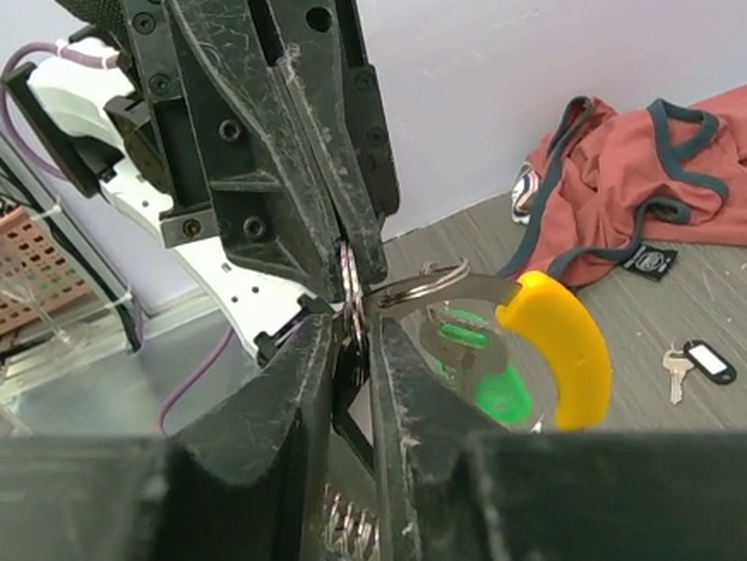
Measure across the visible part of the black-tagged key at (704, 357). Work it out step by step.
True size ≈ 4.6 cm
Edge pixels: (687, 342), (732, 382)
Size in pixels = √((732 − 687)² + (382 − 342)²) = 60 px
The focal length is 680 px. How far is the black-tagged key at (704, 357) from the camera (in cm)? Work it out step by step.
Distance = focal length × true size / size in pixels = 680 × 4.6 / 60 = 52.1 cm
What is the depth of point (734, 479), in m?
0.033
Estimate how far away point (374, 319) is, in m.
0.140
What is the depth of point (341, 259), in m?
0.146
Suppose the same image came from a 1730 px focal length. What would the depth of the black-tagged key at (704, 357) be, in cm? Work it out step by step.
Distance = focal length × true size / size in pixels = 1730 × 4.6 / 60 = 132.6 cm
